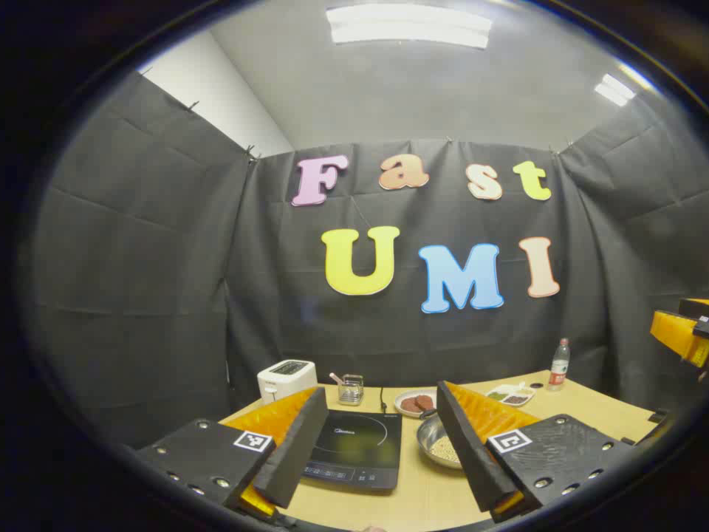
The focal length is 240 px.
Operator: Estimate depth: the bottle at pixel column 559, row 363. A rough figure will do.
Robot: 0.52 m
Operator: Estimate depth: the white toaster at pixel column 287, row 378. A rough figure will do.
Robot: 0.61 m
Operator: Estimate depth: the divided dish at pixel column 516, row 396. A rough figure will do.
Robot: 0.55 m
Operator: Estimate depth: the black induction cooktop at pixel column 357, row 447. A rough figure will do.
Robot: 0.39 m
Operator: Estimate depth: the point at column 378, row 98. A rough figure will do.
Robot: 1.71 m
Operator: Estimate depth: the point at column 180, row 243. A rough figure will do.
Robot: 0.85 m
